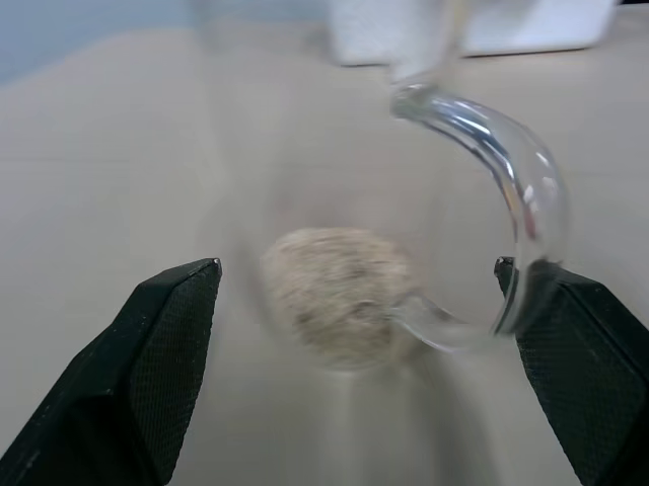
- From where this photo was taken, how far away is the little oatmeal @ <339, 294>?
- About 12.0 cm.
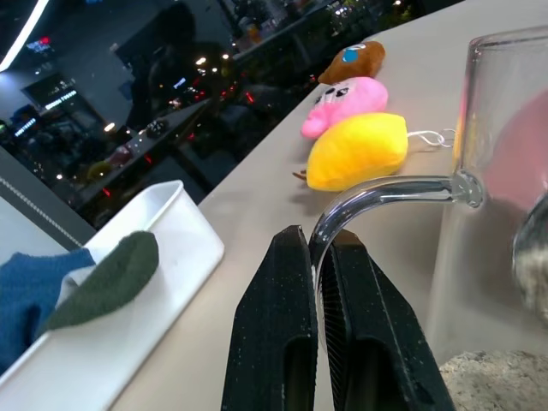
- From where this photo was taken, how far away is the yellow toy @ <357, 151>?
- About 28.0 cm.
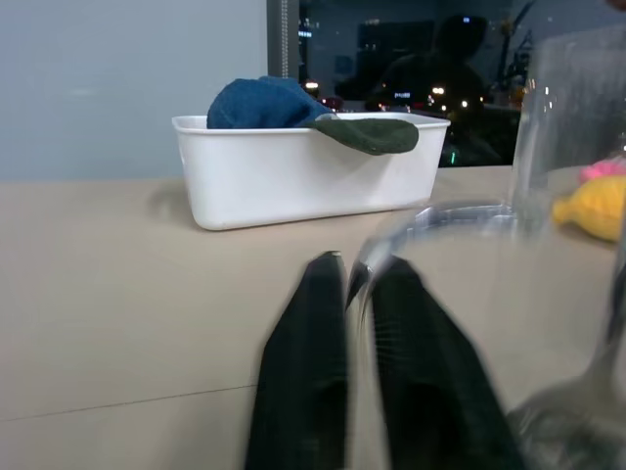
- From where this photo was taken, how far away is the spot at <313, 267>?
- About 8.4 cm.
